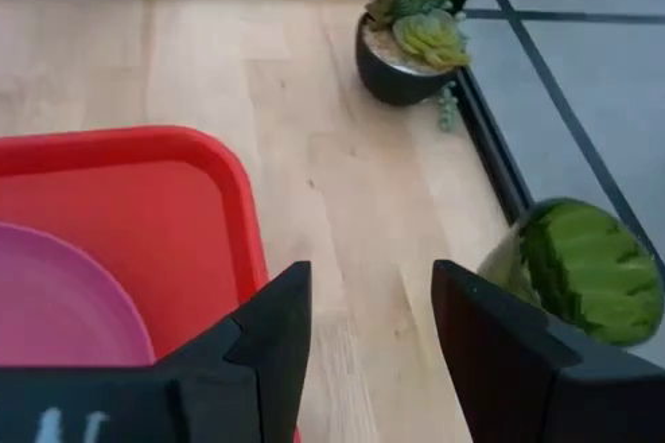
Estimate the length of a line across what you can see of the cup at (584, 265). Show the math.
Physical size: about 8.8 cm
Edge pixels: (516, 229), (663, 308)
Size in the image = sqrt((663 - 516)^2 + (308 - 229)^2) = 167 px
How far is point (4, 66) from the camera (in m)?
0.376
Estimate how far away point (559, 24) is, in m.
2.057
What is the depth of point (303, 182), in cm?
36.9
